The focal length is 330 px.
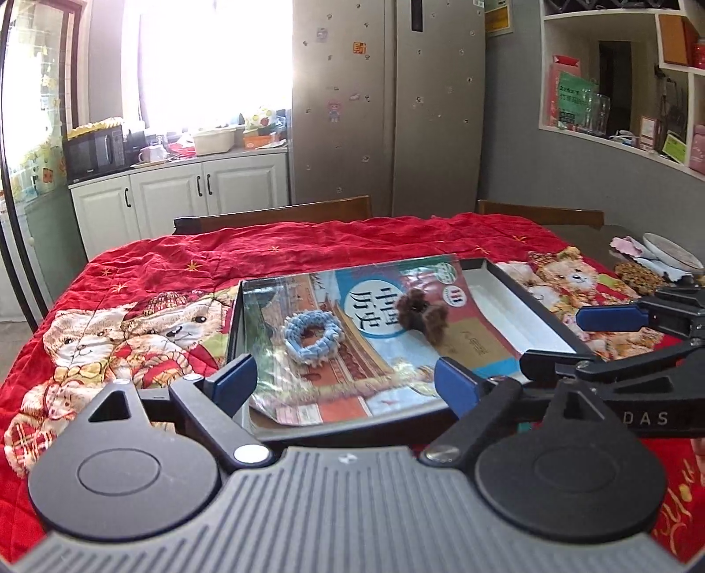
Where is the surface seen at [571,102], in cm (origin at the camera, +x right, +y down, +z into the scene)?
(85.4, -68.5, 90.6)

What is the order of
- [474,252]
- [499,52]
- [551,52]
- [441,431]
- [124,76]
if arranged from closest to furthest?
1. [441,431]
2. [474,252]
3. [551,52]
4. [499,52]
5. [124,76]

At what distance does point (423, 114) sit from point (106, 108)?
1.965m

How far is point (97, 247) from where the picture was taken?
1559mm

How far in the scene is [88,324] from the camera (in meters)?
0.326

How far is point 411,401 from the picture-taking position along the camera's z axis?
0.823 ft

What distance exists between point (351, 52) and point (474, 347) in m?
1.286

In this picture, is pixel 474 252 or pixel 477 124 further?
pixel 477 124

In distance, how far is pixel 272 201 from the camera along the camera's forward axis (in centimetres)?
169.1

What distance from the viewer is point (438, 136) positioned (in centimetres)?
135.7

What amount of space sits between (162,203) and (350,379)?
1710mm

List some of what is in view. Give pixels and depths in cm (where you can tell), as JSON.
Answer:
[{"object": "colourful book", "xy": [353, 348], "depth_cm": 31.0}, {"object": "black shallow box", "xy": [537, 307], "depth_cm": 32.1}, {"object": "plate", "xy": [672, 251]}, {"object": "light-blue scrunchie", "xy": [312, 332]}, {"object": "brown fuzzy scrunchie", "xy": [421, 314], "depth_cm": 31.0}, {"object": "red cloth", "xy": [185, 265], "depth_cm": 45.9}]

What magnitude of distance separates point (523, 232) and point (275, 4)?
2.051m

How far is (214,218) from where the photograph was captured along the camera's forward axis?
0.689 m

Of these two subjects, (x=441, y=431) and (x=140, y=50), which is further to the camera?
(x=140, y=50)

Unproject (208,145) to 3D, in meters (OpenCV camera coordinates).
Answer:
(-0.766, -0.731, 1.561)

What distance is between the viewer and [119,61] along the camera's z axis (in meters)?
1.359

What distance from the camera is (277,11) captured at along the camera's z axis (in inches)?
59.86
